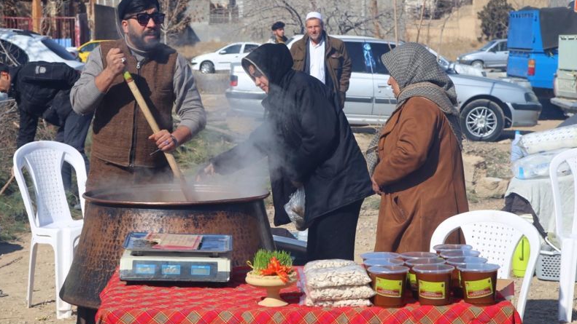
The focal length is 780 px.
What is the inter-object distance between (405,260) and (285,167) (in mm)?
1362

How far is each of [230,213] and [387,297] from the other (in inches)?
37.8

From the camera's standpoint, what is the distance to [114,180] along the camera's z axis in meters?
4.25

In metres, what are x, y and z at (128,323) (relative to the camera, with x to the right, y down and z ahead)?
(-0.55, 0.56, 2.67)

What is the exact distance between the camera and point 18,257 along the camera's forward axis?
6.81 metres

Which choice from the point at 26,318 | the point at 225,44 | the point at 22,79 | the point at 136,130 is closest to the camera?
the point at 136,130

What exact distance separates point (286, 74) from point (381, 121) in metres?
8.49

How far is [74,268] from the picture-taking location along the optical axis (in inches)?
141

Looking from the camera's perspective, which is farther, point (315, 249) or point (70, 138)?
point (70, 138)

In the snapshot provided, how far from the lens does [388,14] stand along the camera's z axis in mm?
17961

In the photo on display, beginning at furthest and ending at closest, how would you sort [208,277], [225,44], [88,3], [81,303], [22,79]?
[225,44]
[88,3]
[22,79]
[81,303]
[208,277]

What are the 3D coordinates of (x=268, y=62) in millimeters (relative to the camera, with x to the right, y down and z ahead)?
(-109, -533, 4151)

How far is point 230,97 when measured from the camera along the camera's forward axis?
1304 centimetres

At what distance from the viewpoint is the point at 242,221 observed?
3.50 meters

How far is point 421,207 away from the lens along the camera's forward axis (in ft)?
13.4

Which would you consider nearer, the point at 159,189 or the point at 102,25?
the point at 159,189

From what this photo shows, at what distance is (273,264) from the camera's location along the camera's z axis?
2.83 meters

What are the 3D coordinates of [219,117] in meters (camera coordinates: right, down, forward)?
(-1.22, -0.78, 13.64)

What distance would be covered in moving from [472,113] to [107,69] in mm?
10207

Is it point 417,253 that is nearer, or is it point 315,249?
point 417,253

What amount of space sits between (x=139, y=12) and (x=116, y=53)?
31cm

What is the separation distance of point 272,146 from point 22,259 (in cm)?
339

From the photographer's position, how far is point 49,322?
518 centimetres
